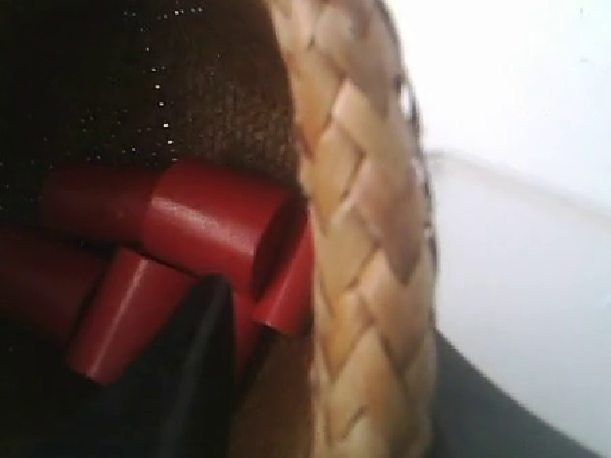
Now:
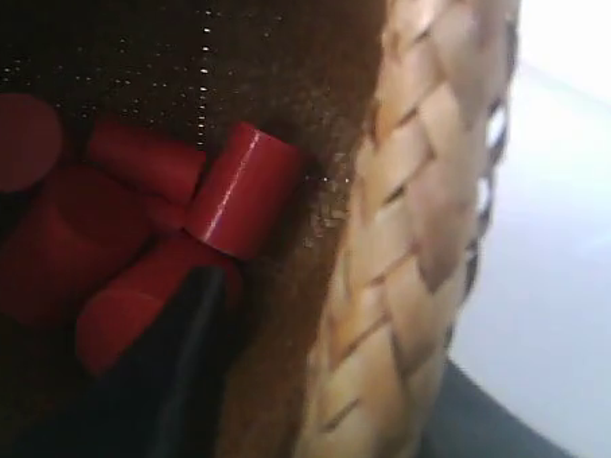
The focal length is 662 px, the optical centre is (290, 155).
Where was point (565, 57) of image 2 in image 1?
[485, 150]
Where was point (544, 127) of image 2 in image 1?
[470, 220]
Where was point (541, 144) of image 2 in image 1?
[468, 237]
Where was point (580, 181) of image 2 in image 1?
[506, 269]
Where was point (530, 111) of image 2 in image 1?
[456, 205]
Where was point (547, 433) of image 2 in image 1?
out of view
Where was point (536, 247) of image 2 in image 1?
[469, 339]
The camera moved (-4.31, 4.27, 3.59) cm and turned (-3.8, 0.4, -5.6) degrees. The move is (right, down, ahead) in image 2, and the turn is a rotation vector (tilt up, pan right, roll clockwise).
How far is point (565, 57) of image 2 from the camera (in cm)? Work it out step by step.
In image 1: (485, 150)
Lens distortion: small
With the camera's turn undone = (485, 150) rotated by (3.8, -0.4, 5.6) degrees = (482, 125)
Parallax in x = 482 - 565 = -83 px
Pixels from centre = 482 - 290 = 192 px
Depth = (focal length * move right - pixels from centre * move ahead) / parallax = (662 * (-4.31) - 192 * 3.59) / (-83) = (-2853.22 - 689.28) / (-83) = -3542.5 / (-83) = 42.7 cm
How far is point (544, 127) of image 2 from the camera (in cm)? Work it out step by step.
In image 1: (470, 220)
Lens distortion: small
With the camera's turn undone = (470, 220) rotated by (3.8, -0.4, 5.6) degrees = (459, 193)
Parallax in x = 459 - 544 = -85 px
Pixels from centre = 459 - 290 = 169 px
Depth = (focal length * move right - pixels from centre * move ahead) / parallax = (662 * (-4.31) - 169 * 3.59) / (-85) = (-2853.22 - 606.71) / (-85) = -3459.93 / (-85) = 40.7 cm
